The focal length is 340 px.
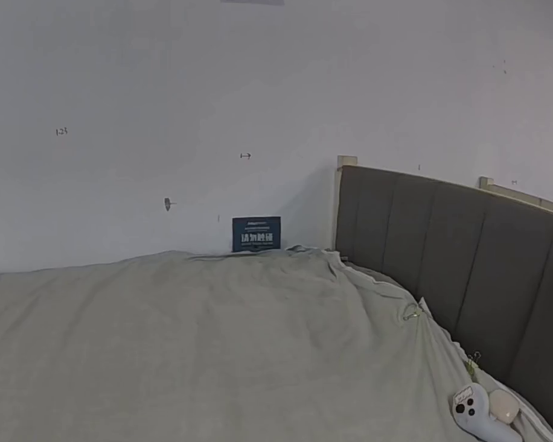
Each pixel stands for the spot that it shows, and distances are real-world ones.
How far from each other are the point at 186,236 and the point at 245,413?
0.837 m

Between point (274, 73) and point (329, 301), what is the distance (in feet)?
2.662

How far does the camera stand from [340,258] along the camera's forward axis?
108.8cm

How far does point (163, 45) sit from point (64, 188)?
599 mm

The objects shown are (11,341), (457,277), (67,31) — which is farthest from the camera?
(67,31)

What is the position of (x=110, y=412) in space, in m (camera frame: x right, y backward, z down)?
(-0.222, -0.384, 0.266)

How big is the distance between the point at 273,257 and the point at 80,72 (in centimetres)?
89.0

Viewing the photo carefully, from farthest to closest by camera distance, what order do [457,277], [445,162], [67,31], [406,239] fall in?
[445,162] > [67,31] > [406,239] > [457,277]

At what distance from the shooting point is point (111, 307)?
695 mm

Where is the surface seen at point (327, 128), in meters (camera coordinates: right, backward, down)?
(0.199, -1.275, -0.342)

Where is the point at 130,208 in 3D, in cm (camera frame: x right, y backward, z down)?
(-49.1, -110.2, -5.4)

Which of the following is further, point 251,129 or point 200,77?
point 251,129

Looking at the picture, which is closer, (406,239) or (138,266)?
(406,239)

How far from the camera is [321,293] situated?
825mm

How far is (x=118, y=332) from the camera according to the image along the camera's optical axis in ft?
1.948

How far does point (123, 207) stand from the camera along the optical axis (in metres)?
1.094

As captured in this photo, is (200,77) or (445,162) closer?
(200,77)

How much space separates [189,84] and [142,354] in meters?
0.898

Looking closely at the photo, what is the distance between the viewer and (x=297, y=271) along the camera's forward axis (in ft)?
3.236

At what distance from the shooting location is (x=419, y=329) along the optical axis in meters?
0.657

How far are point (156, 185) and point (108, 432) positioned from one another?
892 millimetres

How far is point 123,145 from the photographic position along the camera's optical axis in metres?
1.059

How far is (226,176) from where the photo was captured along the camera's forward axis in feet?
3.906
